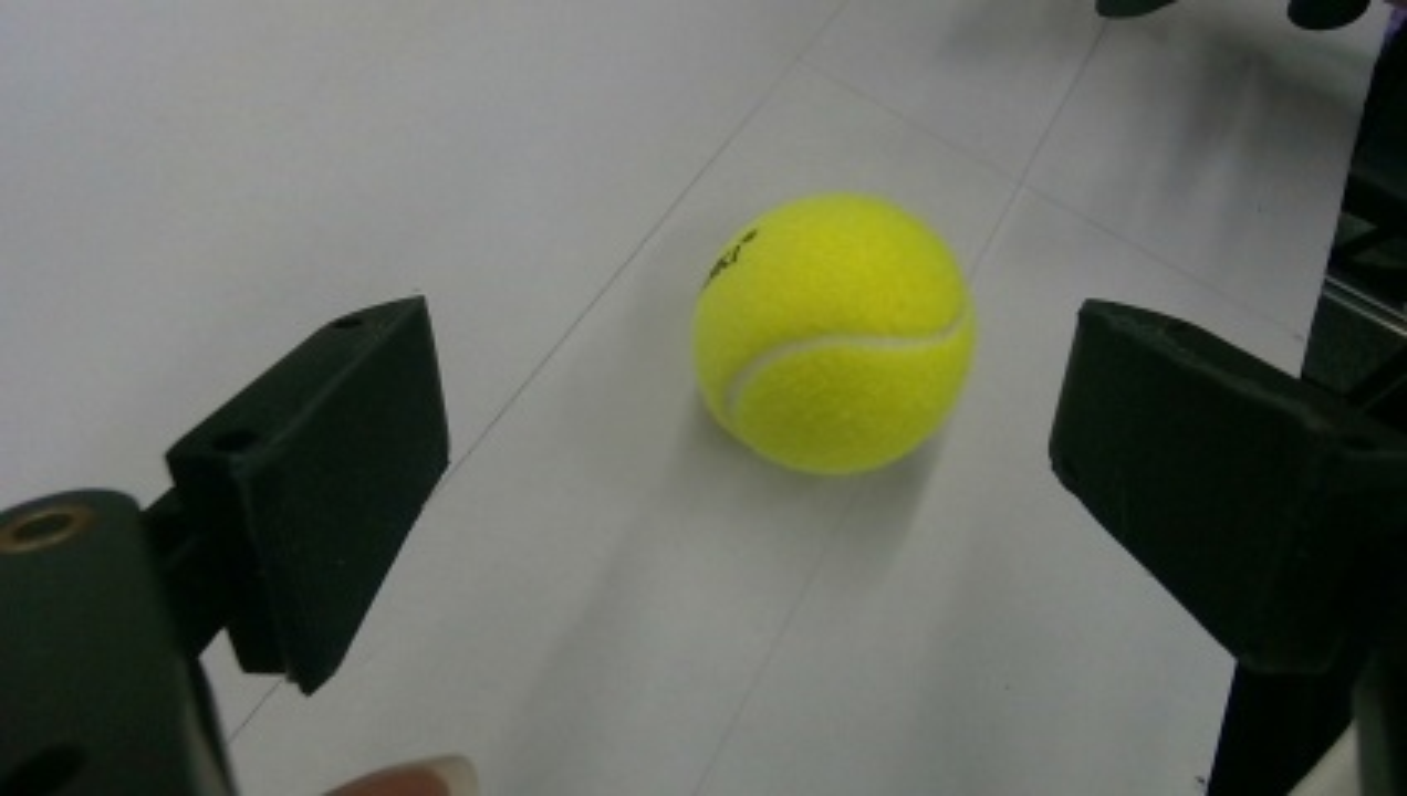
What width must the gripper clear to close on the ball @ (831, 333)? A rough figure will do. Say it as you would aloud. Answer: six centimetres
